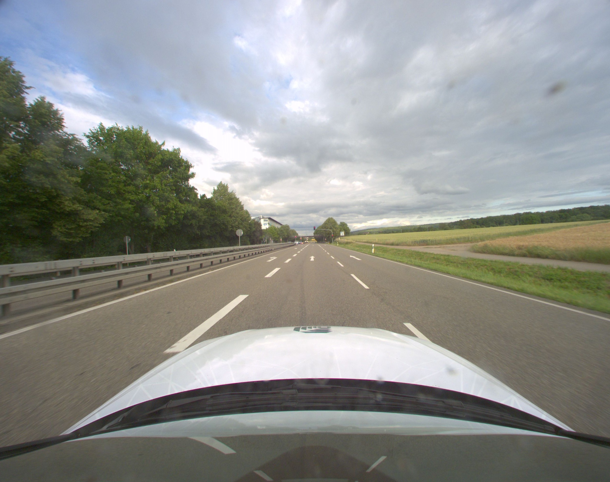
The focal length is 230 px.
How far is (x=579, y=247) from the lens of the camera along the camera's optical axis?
12.7m

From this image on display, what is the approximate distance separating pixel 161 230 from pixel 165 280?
2038 centimetres

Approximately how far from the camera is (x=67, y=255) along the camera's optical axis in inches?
719

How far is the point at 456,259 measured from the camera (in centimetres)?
1583

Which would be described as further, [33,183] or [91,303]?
[33,183]

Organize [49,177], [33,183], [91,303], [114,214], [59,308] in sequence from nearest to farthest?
[59,308] < [91,303] < [33,183] < [49,177] < [114,214]

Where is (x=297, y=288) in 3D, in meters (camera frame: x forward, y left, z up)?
(7.09, 0.36, -1.50)

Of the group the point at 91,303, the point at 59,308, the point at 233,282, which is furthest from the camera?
the point at 233,282

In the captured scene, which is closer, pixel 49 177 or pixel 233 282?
pixel 233 282

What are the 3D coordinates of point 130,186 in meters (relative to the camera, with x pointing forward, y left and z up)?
(20.73, 16.29, 4.77)

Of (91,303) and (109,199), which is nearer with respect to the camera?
(91,303)

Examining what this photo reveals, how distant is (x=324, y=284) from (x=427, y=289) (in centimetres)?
316

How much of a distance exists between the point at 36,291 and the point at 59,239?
17.2 meters

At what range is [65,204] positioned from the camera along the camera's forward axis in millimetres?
14832

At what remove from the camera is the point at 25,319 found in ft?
14.2

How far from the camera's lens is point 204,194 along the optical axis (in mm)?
40971

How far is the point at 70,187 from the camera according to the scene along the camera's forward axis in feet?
48.0

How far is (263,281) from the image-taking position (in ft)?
28.0

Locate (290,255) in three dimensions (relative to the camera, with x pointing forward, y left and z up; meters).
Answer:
(23.62, 1.96, -1.62)

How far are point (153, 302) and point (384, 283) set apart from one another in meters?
6.79

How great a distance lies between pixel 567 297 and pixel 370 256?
1489cm

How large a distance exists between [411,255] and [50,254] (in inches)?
1134

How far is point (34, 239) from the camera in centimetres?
1522
